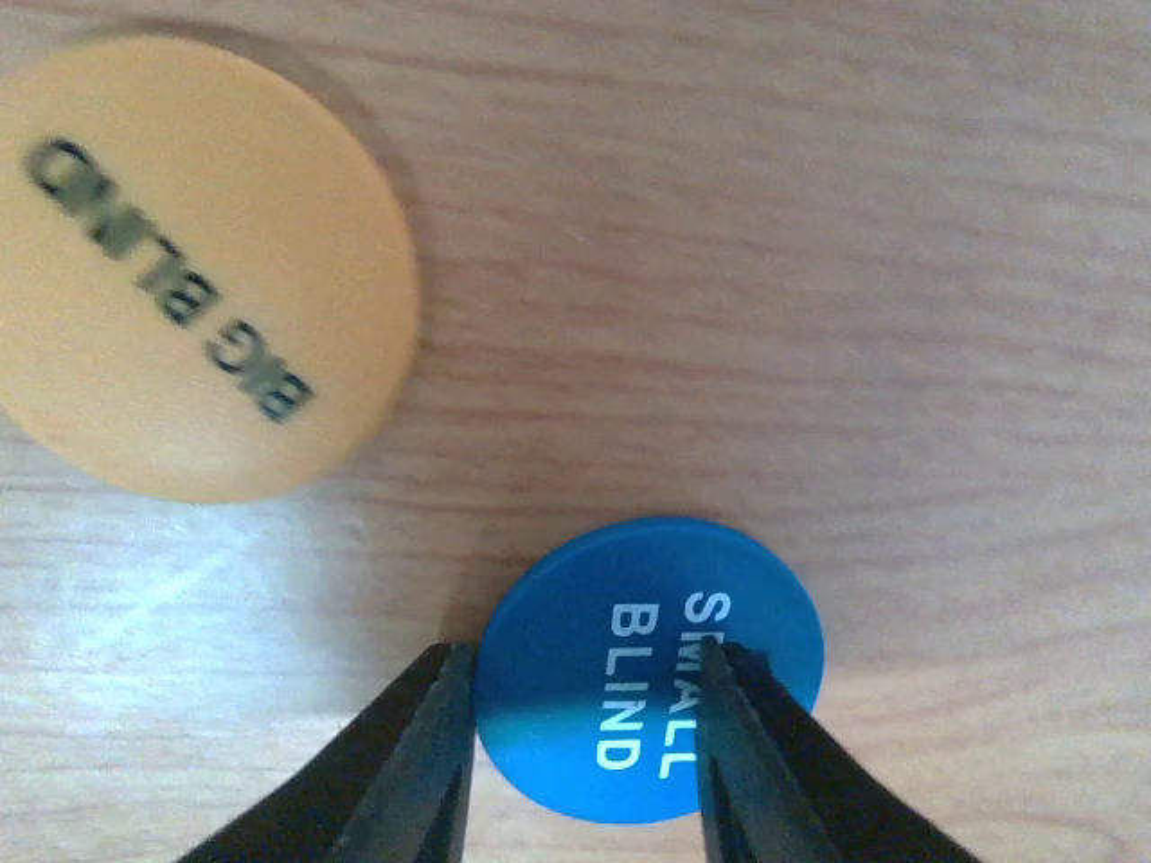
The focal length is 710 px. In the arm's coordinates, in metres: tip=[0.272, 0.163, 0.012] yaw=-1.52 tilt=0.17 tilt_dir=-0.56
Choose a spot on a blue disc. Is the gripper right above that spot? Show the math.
Blue disc: pixel (588, 651)
Where the gripper would land: (584, 680)
Offset right in the image: about 0.000 m
Offset up in the image: about 0.006 m
Image right, in the arm's axes = (cos(yaw), sin(yaw)) = (cos(-1.52), sin(-1.52)) = (0.051, -0.999)
Image up, in the arm's axes = (-sin(yaw), cos(yaw)) = (0.999, 0.051)
Move = offset right * image right + offset up * image up = 0.000 * (0.051, -0.999) + 0.006 * (0.999, 0.051) = (0.006, 0.000) m
New position = tip + move = (0.272, 0.163) + (0.006, 0.000) = (0.278, 0.163) m
Distance to move = sqrt(0.006^2 + 0.000^2) = 0.006 m
Lined up (within 0.02 m)? 0.006 < 0.02, so yes
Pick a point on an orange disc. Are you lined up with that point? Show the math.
Orange disc: pixel (209, 292)
Where the gripper would land: (584, 680)
Offset right in the image: about -0.041 m
Offset up in the image: about 0.053 m
Image right, in the arm's axes = (cos(yaw), sin(yaw)) = (cos(-1.52), sin(-1.52)) = (0.051, -0.999)
Image up, in the arm's axes = (-sin(yaw), cos(yaw)) = (0.999, 0.051)
Move = offset right * image right + offset up * image up = -0.041 * (0.051, -0.999) + 0.053 * (0.999, 0.051) = (0.051, 0.044) m
New position = tip + move = (0.272, 0.163) + (0.051, 0.044) = (0.323, 0.207) m
Distance to move = sqrt(0.051^2 + 0.044^2) = 0.067 m
Lined up (within 0.02 m)? 0.067 >= 0.02, so no
